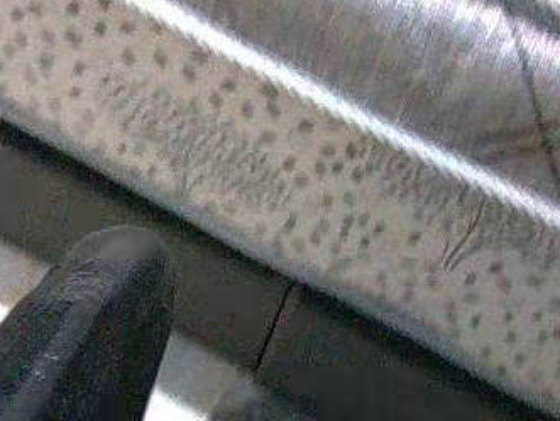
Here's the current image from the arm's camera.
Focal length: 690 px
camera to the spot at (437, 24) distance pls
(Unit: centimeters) I'd estimate 23.2 cm.
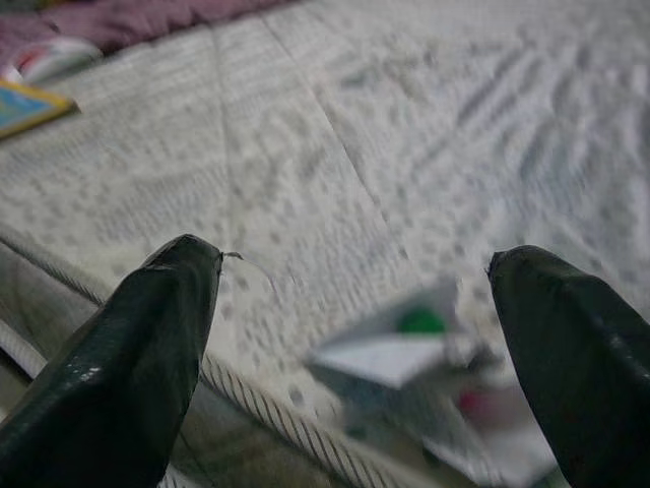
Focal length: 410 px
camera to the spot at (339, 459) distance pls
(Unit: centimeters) I'd estimate 15.0 cm.
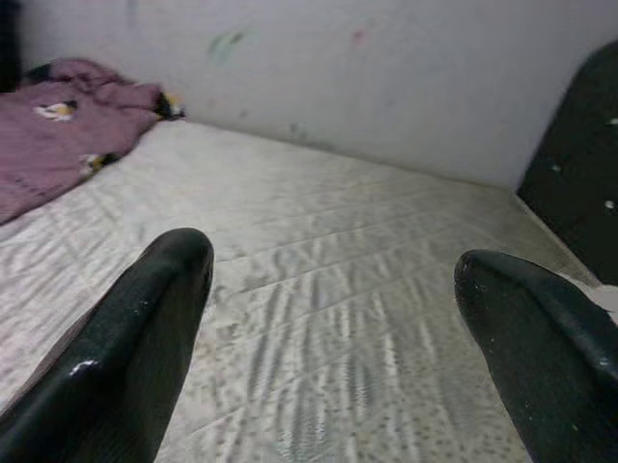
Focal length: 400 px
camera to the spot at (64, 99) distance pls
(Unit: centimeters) I'd estimate 109.4 cm.
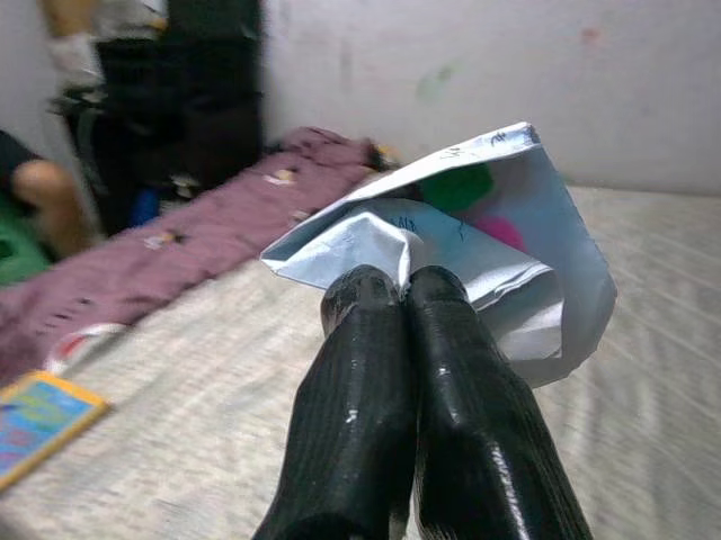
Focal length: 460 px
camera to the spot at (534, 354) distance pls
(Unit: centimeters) I'd estimate 12.3 cm.
